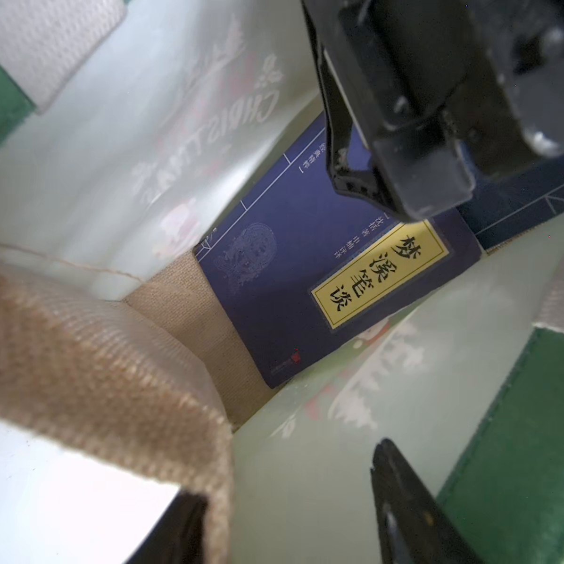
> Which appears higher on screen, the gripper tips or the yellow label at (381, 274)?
The yellow label at (381, 274) is higher in the image.
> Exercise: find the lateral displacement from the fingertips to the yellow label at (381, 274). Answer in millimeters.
That's 60mm to the right.
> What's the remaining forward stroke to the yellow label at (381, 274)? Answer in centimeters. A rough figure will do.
15cm or so.
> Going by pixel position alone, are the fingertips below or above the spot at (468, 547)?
The fingertips appear above the spot at (468, 547) in the photo.
